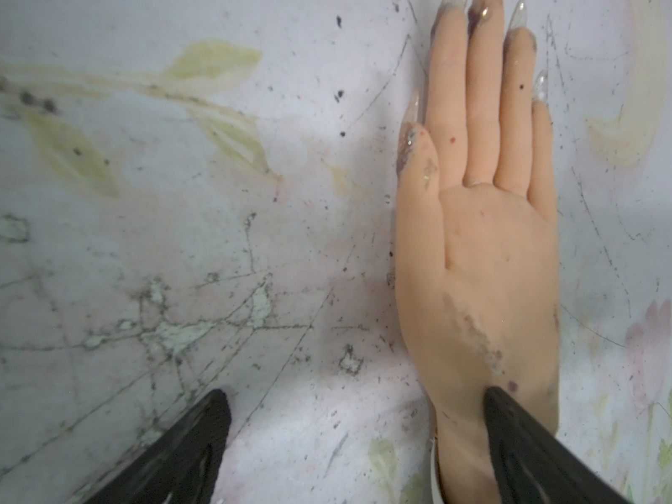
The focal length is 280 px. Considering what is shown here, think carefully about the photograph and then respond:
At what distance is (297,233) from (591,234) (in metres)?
0.213

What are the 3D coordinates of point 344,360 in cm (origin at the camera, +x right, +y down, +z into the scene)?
(0.4, 4.1, 11.6)

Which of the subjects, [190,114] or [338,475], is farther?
[338,475]

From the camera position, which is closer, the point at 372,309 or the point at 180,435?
the point at 180,435

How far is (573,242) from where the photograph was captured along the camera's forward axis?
0.179 metres

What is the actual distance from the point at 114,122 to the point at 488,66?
12.9 cm

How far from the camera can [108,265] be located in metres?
0.084

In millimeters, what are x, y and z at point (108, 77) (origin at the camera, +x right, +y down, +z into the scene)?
(-61, -44, 80)

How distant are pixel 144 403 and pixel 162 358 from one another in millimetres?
13

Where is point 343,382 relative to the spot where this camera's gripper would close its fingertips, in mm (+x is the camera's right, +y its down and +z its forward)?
(-4, 2, 21)

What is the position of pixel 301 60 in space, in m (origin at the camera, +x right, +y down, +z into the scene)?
(-0.012, -0.063, 0.100)

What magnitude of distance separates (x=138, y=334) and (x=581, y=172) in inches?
9.86

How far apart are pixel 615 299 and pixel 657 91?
0.544ft

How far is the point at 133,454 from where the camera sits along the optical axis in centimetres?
9.1

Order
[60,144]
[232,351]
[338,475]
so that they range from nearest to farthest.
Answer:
[60,144] → [232,351] → [338,475]

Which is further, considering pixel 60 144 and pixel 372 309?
pixel 372 309

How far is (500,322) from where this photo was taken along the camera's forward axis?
9.3 cm

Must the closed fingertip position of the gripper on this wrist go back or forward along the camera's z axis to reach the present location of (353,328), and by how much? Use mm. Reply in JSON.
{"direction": "forward", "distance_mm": 21}

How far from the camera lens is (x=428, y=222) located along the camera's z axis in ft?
0.284

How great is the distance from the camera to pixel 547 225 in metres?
0.115

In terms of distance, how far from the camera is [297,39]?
3.88 inches

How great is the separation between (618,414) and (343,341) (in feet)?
0.912

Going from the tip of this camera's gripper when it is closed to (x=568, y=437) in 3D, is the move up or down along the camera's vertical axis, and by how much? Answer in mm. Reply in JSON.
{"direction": "down", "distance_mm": 77}

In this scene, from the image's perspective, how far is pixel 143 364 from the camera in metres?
0.090

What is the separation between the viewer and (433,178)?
3.44 inches

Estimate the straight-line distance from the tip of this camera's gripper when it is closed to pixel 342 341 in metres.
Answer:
0.025

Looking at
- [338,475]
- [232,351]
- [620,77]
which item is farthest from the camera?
[620,77]
